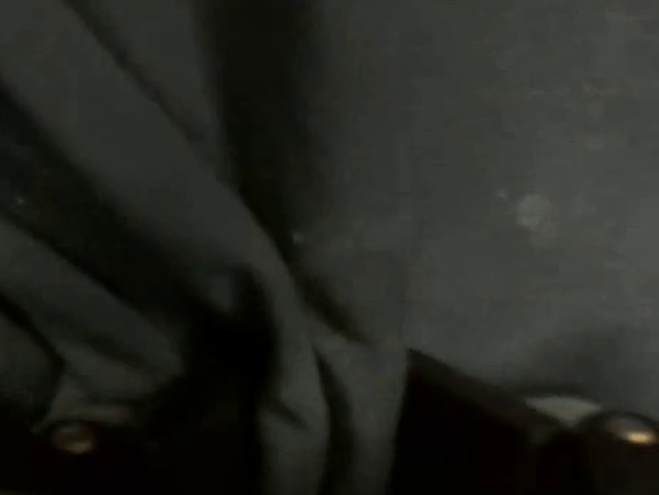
The z-distance from the camera to the point at (641,129) is 0.155 meters.
The z-distance from the camera to the point at (19,289) is 0.136 meters.
The z-distance from the camera to the point at (395,45) is 0.139 meters.
The z-distance from the camera to the point at (513,233) is 0.156 meters.
The z-distance from the camera to the point at (531,103) is 0.148 meters.
